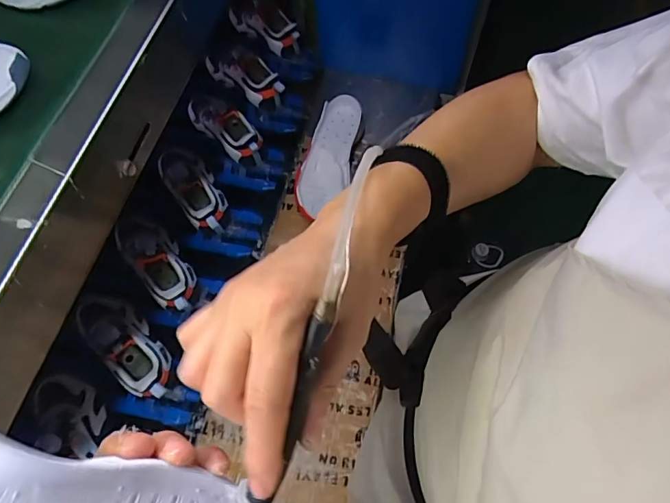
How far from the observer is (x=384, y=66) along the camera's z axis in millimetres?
804

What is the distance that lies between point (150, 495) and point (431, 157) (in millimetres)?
250

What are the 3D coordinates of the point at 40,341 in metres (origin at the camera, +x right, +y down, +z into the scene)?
(-0.412, 0.126, 0.673)

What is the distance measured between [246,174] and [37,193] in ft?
1.573

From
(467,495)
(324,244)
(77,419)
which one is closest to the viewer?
(324,244)

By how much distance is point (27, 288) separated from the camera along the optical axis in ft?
2.219

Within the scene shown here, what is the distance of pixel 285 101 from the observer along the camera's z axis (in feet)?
2.911

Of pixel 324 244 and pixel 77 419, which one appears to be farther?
pixel 77 419

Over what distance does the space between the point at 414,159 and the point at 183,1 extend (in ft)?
2.379

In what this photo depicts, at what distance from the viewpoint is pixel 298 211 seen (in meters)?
0.760

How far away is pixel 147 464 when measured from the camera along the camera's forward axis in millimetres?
225

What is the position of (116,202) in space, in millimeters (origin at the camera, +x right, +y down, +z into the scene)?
(-350, -79, 763)

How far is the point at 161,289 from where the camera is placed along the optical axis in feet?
2.238

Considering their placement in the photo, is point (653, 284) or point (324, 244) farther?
point (324, 244)

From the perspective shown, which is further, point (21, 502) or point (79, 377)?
point (79, 377)

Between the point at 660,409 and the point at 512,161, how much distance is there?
0.221 m

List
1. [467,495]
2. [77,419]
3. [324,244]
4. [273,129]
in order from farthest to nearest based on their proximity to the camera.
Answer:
1. [273,129]
2. [77,419]
3. [467,495]
4. [324,244]

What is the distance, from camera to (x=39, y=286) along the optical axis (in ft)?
2.253

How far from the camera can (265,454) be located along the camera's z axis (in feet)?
0.704

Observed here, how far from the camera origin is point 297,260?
0.776ft

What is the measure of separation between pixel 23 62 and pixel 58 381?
1.522 feet

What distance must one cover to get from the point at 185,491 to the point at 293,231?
0.544m

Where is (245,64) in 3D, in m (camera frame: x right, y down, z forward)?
(-0.156, -0.329, 0.812)
